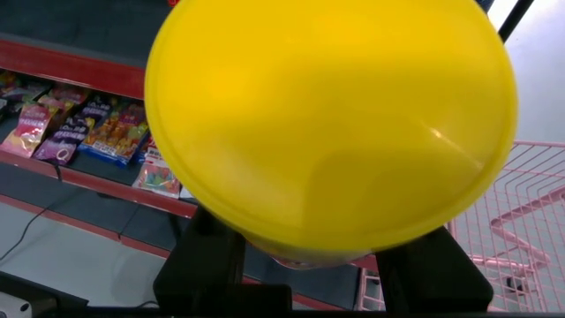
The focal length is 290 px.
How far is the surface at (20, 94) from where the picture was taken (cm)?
91.9 centimeters
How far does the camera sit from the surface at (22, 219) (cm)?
120.7 centimeters
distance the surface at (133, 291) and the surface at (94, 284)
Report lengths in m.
0.153 meters
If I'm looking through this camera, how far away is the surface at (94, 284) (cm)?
107.7 centimeters
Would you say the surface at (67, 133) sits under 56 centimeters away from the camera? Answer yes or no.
no
